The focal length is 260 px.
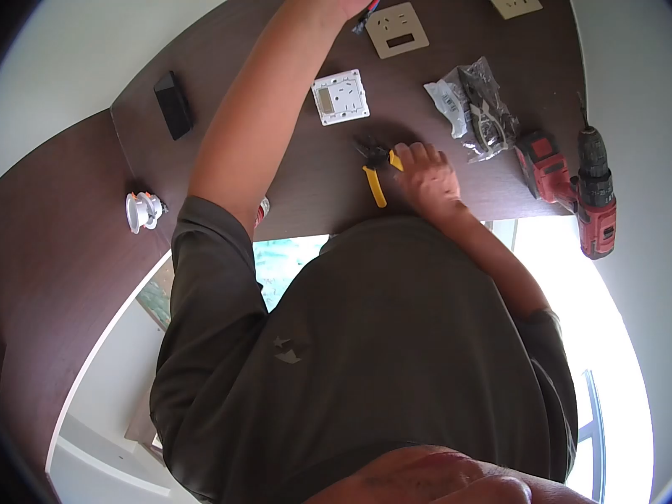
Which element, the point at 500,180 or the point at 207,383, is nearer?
the point at 207,383

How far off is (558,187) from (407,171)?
257 mm

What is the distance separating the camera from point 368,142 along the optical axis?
0.427m

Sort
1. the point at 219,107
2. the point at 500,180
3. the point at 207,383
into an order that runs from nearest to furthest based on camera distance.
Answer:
the point at 207,383 < the point at 219,107 < the point at 500,180

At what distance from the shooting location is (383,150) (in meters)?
0.427

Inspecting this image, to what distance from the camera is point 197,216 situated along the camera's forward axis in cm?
21.5

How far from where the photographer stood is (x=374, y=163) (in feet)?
1.469

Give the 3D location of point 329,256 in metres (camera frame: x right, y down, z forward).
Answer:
(-0.009, 0.006, 0.353)

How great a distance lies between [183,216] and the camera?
21.3 centimetres

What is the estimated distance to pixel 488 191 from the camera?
1.380ft

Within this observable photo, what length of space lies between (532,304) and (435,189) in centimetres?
22.2

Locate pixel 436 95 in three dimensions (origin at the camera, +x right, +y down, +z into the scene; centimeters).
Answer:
(15.8, -25.1, 33.4)

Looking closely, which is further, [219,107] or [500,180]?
[500,180]

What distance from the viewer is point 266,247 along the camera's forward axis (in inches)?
71.02

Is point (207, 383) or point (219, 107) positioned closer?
point (207, 383)

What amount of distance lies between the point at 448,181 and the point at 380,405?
1.054 feet

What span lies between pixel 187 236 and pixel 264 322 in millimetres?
106

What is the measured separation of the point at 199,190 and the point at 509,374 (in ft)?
1.092

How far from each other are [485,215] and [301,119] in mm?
409

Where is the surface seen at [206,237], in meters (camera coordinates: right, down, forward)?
(-0.114, -0.012, 0.205)

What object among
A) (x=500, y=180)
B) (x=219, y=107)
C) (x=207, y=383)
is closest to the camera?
(x=207, y=383)

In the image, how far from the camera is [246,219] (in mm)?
243

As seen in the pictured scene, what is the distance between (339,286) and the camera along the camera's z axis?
280 millimetres
